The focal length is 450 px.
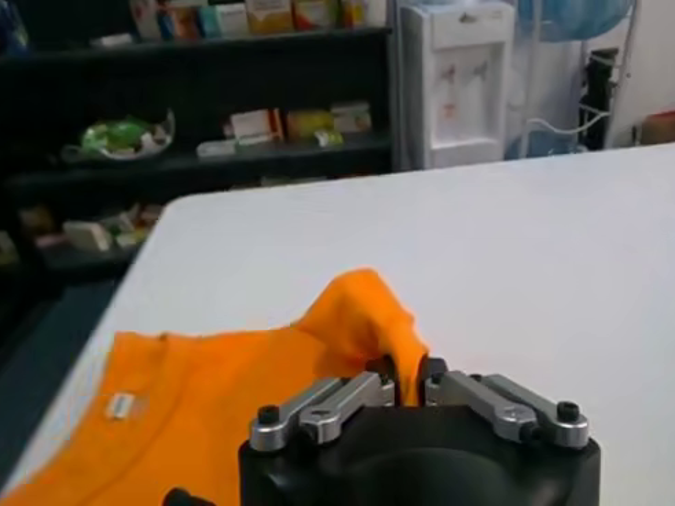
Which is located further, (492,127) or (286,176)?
(286,176)

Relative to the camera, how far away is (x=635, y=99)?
74.58 inches

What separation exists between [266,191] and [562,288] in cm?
38.7

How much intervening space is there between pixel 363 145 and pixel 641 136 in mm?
1383

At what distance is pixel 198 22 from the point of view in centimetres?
159.2

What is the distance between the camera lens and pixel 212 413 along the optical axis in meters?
0.307

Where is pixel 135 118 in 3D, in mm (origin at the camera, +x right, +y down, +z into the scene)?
(-758, -506, 1787)

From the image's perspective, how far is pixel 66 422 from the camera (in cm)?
33.6

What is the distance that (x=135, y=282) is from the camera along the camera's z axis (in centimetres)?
47.1

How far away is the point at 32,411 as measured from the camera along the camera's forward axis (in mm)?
1408

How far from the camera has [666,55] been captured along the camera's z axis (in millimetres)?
1795

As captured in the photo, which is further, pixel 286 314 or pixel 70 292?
pixel 70 292

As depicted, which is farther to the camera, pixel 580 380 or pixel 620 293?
pixel 620 293

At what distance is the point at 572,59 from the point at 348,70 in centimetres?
93.8

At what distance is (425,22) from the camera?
1331 millimetres

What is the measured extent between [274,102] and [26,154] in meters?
0.888

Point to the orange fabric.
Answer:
[242, 385]

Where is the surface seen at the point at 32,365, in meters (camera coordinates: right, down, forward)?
(-0.994, 0.368, 1.572)
